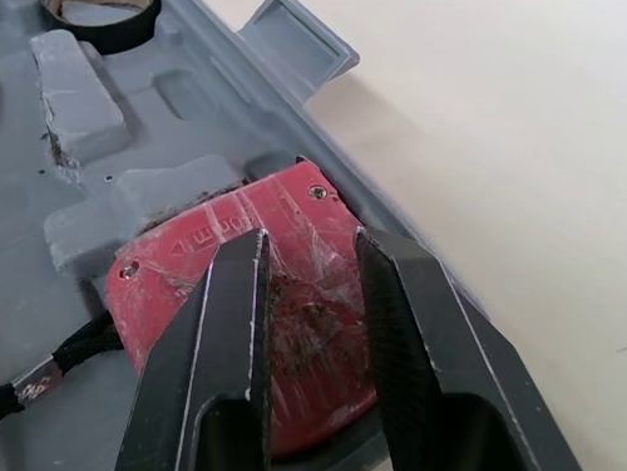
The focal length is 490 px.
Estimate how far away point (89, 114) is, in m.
0.143
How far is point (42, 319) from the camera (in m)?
0.116
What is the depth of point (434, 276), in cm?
7.2
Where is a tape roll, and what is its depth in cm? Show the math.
Position in the image: (107, 4)
Opposite edges: (42, 10), (159, 10)
Size in the image = 159 - 42 = 117 px
True size: about 4.1 cm
Depth = focal length * true size / size in the image = 490 * 4.1 / 117 = 17.2 cm
